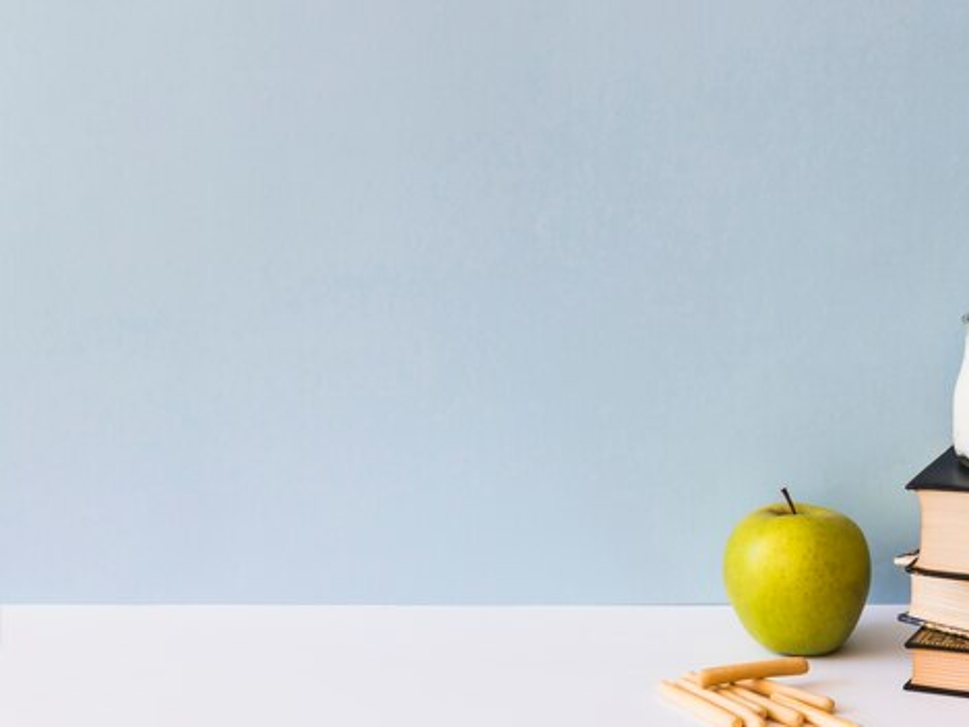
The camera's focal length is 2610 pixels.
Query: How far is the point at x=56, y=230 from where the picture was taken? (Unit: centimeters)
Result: 144.3
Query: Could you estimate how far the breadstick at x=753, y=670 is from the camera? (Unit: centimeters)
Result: 132.3
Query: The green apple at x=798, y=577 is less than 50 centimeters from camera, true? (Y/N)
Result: N
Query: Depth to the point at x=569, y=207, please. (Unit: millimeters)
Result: 1427
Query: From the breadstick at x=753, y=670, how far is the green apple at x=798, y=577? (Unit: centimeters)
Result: 5.6
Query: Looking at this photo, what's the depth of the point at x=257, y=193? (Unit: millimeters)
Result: 1434
